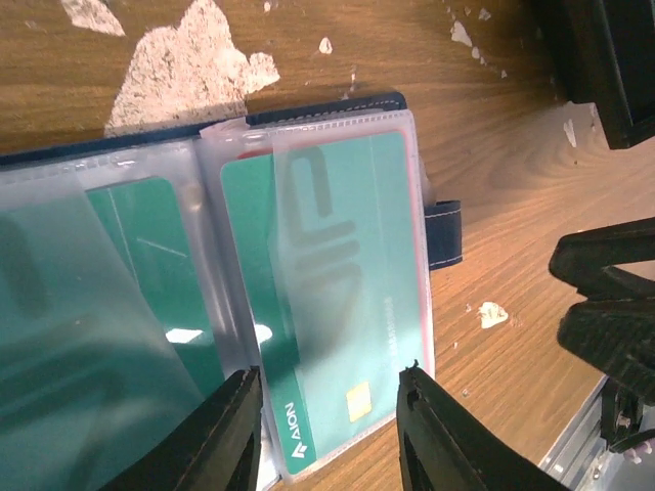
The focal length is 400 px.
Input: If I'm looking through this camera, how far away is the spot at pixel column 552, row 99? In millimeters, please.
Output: It's 206 millimeters away.
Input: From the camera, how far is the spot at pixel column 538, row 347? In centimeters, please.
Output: Estimated at 23.7 centimeters.
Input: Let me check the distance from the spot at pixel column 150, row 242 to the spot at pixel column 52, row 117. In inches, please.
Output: About 1.2 inches.
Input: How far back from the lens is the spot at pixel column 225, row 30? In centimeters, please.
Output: Approximately 9.4 centimeters.
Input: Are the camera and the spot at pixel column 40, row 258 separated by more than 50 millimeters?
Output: yes
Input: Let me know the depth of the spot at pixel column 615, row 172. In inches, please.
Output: The spot at pixel column 615, row 172 sits about 11.1 inches away.
